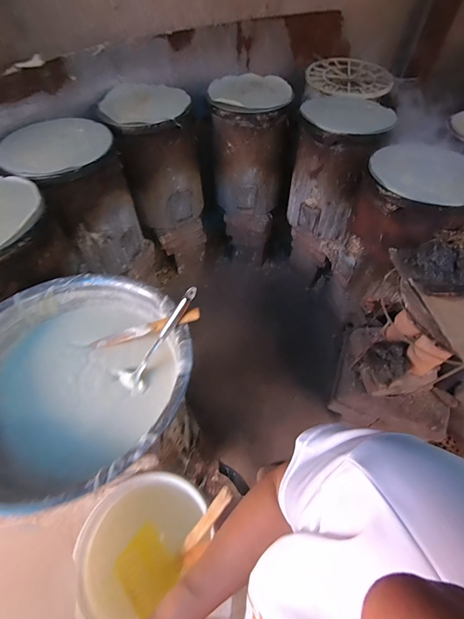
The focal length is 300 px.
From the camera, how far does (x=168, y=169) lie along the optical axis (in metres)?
1.31

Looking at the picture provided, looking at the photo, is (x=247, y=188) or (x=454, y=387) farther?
(x=247, y=188)

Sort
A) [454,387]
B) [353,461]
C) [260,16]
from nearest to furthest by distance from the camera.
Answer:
1. [353,461]
2. [454,387]
3. [260,16]

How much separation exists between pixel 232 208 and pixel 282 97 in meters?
0.53

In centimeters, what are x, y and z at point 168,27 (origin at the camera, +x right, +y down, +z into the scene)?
(-31.1, -138.7, 148.0)

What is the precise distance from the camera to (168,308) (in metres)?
0.78

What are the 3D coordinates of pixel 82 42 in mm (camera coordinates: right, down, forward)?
(-671, -1197, 1349)

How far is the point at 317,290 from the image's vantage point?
169.2cm

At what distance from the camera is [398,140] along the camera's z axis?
1.02 metres

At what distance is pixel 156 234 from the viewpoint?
1.53 metres

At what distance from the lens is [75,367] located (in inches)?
30.57

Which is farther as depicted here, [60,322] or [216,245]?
[216,245]

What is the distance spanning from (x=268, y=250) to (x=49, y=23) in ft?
4.70

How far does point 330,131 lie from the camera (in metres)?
1.14

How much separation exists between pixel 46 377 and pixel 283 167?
1363mm

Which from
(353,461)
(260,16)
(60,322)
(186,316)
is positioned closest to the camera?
(353,461)

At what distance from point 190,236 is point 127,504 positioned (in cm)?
120.9

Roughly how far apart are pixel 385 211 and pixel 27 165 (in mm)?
1253

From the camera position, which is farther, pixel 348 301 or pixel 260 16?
pixel 260 16

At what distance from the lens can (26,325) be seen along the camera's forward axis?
83.1 centimetres

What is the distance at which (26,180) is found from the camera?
92.0cm

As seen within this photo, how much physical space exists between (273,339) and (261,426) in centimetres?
50.0

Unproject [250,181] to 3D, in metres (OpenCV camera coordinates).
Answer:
(0.088, -0.624, 1.464)
